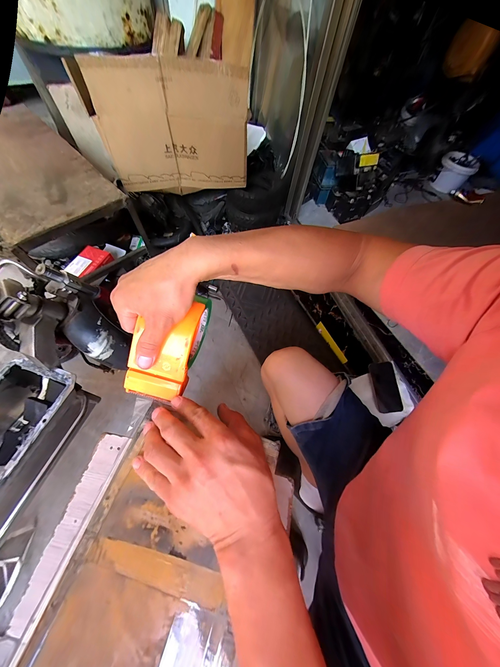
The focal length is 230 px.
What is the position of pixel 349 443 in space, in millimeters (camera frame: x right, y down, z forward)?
(193, 211, 440)

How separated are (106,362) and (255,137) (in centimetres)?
117.0

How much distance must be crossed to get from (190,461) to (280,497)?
0.213 metres

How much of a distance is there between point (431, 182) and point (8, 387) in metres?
2.417

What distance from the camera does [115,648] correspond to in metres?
0.202

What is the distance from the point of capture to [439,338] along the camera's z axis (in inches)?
9.82

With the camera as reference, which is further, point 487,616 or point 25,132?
point 25,132

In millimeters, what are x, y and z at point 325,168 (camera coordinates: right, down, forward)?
(390, -845, 1172)

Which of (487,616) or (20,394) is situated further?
(20,394)

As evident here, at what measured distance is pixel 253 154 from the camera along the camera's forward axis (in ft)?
3.375

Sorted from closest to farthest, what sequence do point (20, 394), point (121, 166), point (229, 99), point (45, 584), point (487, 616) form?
point (487, 616) < point (45, 584) < point (20, 394) < point (229, 99) < point (121, 166)

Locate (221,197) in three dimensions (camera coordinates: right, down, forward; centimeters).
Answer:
(-14.1, -68.2, 114.8)

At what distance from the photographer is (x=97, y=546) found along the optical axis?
0.763ft

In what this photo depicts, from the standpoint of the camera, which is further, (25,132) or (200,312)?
(25,132)

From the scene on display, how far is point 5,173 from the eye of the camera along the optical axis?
72.2 cm

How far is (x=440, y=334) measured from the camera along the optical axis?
0.245 meters

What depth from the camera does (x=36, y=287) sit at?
57.2 cm

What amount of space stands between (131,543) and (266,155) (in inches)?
53.51

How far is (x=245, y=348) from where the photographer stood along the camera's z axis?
36.04 inches

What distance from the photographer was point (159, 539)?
0.782ft

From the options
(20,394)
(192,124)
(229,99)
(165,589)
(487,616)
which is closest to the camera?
(487,616)

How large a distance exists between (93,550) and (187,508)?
0.119 meters

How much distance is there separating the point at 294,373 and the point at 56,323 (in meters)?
0.572
